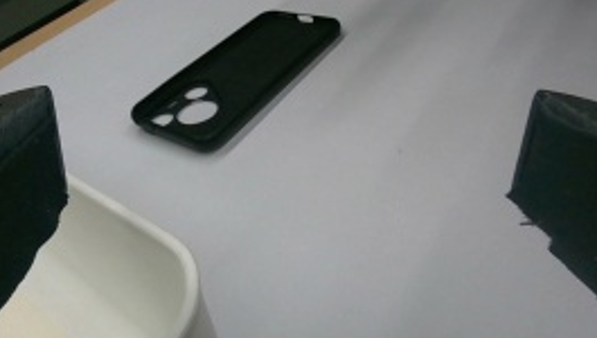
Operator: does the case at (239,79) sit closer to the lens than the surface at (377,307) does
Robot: no
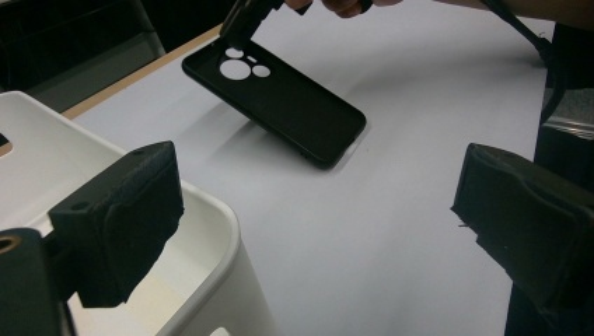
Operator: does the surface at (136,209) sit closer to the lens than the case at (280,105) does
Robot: yes
